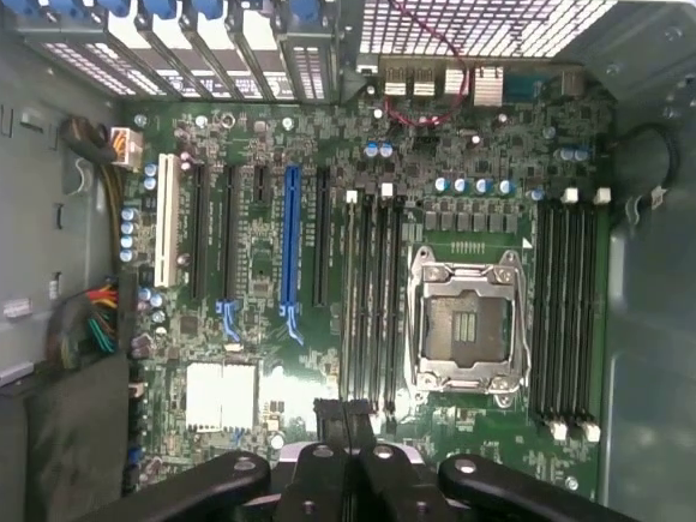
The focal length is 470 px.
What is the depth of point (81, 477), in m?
0.245
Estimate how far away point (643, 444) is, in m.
0.266
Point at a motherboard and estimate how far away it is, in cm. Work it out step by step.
Position in the image: (322, 252)
Edges: (140, 280), (605, 291)
Apparent size = √((605 - 140)² + (291 - 280)²) = 465 px
Real size ≈ 30.6 cm
Distance from the camera = focal length × real size / apparent size = 470 × 30.6 / 465 = 30.9 cm
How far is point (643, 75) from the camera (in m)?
0.229
